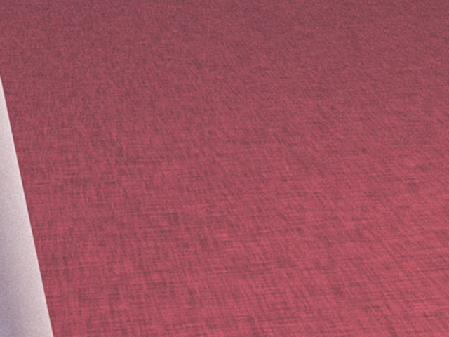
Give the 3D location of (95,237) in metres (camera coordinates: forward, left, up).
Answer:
(1.420, 0.169, -0.090)

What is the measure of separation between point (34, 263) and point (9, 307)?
0.099 ft

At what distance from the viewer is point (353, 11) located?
2.731 meters

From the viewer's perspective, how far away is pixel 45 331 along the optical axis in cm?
64.8

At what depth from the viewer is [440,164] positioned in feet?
5.530

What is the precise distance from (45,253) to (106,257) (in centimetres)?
8.0

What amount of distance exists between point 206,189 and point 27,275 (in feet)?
3.143

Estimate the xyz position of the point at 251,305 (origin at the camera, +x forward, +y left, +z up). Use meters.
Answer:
(1.245, -0.031, -0.156)

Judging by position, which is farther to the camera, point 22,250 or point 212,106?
point 212,106

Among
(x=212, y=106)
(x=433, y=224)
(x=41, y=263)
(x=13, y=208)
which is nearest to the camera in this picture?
(x=13, y=208)

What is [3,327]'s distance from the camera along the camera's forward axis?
0.625 meters

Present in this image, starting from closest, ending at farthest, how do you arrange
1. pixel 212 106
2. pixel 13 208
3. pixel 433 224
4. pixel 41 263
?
1. pixel 13 208
2. pixel 41 263
3. pixel 433 224
4. pixel 212 106

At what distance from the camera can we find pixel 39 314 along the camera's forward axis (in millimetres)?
642

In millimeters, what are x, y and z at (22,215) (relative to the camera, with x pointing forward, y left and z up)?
(627, 116, -27)

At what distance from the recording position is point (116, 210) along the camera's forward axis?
150.6 centimetres

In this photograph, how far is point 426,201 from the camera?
154.2 centimetres

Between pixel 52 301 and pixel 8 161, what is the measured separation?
66.1cm

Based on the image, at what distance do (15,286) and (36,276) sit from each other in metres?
0.020

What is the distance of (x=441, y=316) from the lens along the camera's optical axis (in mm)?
1220

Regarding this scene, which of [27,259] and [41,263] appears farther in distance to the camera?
[41,263]

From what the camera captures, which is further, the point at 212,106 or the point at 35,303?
the point at 212,106

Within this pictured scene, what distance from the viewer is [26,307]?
2.072 ft

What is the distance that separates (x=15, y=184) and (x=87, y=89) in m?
1.463
